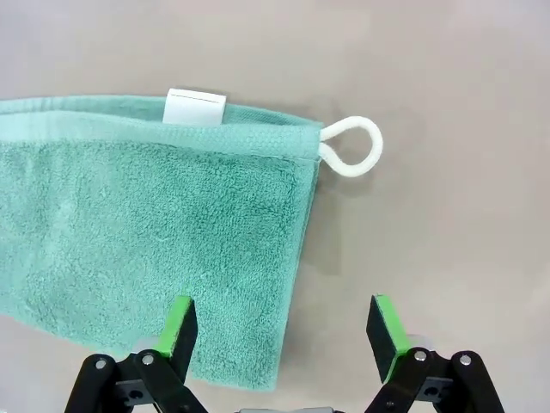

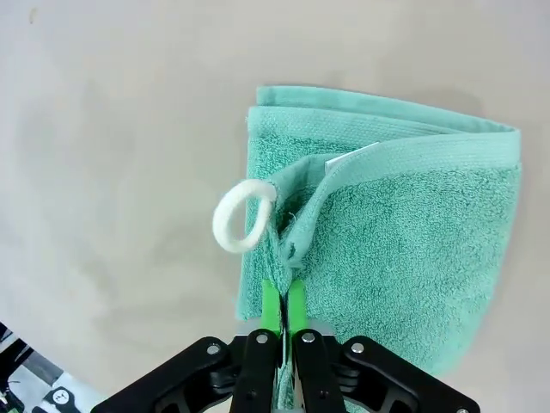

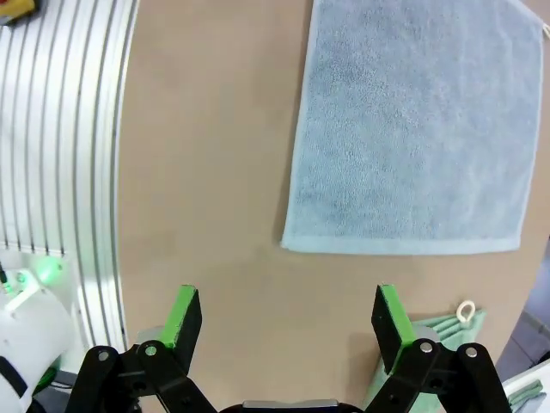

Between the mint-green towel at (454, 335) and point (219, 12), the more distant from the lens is the mint-green towel at (454, 335).
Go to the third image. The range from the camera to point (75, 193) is thirty-seven centimetres.
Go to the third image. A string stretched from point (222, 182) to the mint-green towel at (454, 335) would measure thirty-five centimetres.
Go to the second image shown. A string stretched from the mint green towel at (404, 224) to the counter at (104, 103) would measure twenty-four centimetres.
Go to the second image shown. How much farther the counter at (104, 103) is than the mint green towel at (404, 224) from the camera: four centimetres.
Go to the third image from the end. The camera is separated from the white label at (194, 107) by fifteen centimetres.
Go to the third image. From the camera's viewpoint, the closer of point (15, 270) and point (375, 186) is point (375, 186).
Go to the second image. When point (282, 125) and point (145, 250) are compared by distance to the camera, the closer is point (282, 125).
